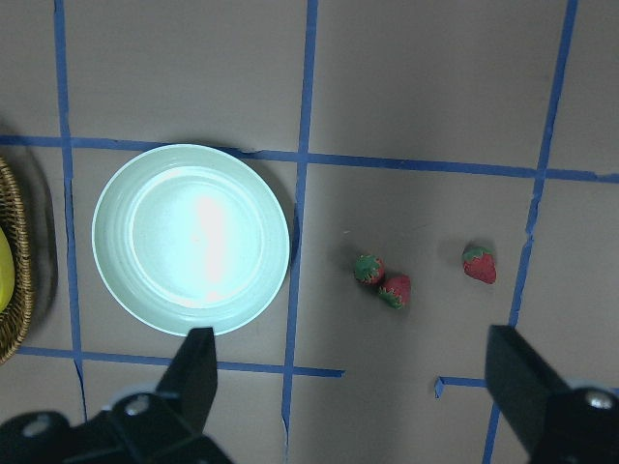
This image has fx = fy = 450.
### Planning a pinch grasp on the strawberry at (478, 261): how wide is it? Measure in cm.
around 2.9 centimetres

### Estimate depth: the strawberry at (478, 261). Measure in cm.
around 44.2 centimetres

